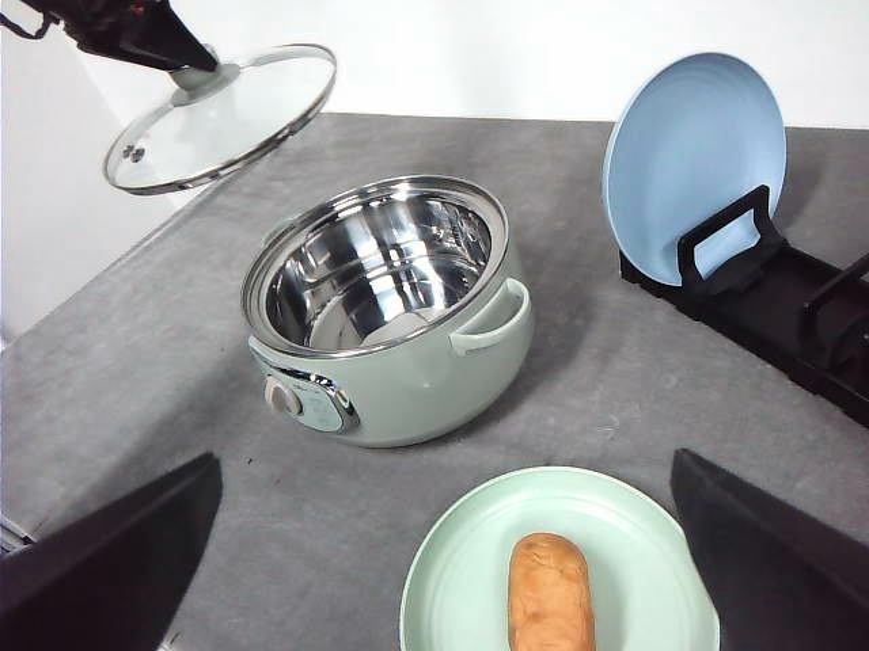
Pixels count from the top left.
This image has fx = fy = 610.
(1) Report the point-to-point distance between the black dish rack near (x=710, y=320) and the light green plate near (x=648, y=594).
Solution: 10.0 inches
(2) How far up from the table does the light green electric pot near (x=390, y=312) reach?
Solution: 5.3 inches
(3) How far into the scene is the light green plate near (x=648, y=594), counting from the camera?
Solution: 15.7 inches
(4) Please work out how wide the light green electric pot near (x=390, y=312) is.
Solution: 8.9 inches
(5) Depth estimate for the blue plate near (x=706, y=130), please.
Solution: 22.2 inches
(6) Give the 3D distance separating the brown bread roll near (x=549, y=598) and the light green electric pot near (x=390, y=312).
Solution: 12.9 inches
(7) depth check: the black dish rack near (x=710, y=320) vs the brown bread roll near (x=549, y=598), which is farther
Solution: the black dish rack
